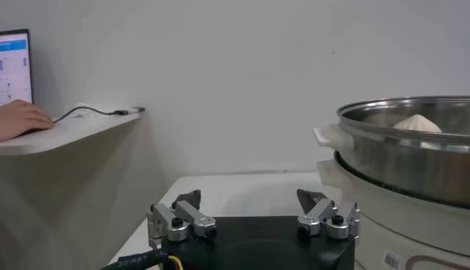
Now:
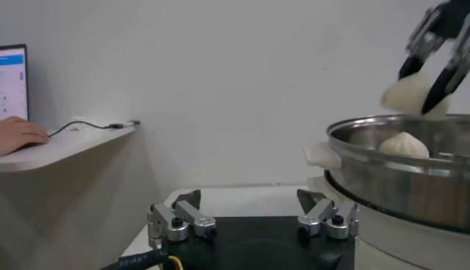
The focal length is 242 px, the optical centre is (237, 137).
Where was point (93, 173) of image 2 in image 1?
[98, 160]
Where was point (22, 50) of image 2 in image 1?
[25, 35]
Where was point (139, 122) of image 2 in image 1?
[144, 109]
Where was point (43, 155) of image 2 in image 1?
[49, 138]
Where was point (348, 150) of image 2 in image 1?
[361, 129]
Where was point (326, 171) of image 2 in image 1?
[336, 153]
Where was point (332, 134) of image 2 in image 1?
[343, 115]
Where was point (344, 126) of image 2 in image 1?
[356, 109]
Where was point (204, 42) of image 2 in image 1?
[209, 25]
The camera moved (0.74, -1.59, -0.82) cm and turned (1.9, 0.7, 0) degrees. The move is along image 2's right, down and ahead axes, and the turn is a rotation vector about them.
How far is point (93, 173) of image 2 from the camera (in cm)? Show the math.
Same point in image 1: (98, 160)
Lens distortion: small
With the camera's turn undone = (98, 160) rotated by (-1.9, -0.7, 0) degrees = (94, 168)
Parallax in y = 168 - 173 = -5 px, too small to triangulate
Depth ~ 78.6 cm
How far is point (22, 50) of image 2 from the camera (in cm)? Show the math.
Same point in image 1: (25, 35)
Lens distortion: small
With the camera's turn undone = (25, 35) rotated by (-1.9, -0.7, 0) degrees = (23, 43)
Parallax in y = 43 - 50 = -7 px, too small to triangulate
Depth ~ 70.0 cm
